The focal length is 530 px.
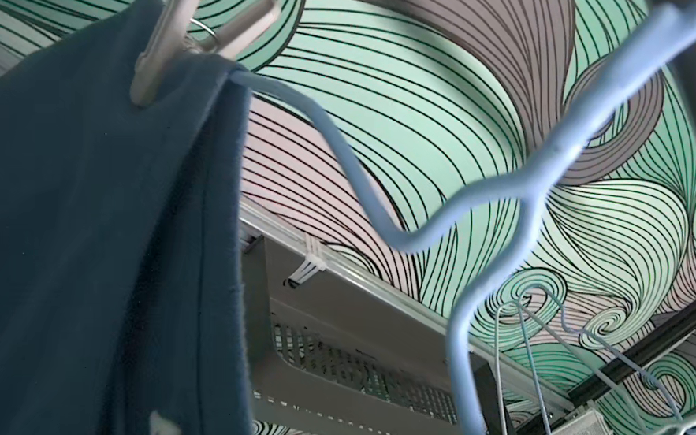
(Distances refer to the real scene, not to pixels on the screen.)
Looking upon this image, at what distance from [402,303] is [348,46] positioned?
1.021 feet

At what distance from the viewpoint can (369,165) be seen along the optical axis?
1.747ft

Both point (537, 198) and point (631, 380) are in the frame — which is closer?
point (537, 198)

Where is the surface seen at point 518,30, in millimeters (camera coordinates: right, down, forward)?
(154, -160, 450)

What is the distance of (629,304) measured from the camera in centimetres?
79.7

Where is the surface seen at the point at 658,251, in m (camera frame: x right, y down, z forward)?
(0.463, 0.052, 0.718)

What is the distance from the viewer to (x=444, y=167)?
21.48 inches

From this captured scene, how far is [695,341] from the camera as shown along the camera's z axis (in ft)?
2.75

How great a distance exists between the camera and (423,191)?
1.850 ft

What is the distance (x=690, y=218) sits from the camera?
67.9 cm

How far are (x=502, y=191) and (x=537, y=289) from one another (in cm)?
68.3

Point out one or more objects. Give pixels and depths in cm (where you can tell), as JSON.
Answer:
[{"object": "whitish clothespin", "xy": [176, 17], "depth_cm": 13.8}, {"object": "pale blue wire hanger", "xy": [632, 87]}]

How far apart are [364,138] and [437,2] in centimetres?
14.0

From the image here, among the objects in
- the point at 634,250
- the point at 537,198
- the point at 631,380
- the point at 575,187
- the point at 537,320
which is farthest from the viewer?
the point at 631,380

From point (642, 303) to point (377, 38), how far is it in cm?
64.3

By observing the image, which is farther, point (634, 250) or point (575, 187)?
point (634, 250)

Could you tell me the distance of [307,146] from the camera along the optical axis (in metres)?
0.51

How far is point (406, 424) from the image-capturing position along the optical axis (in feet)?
1.76
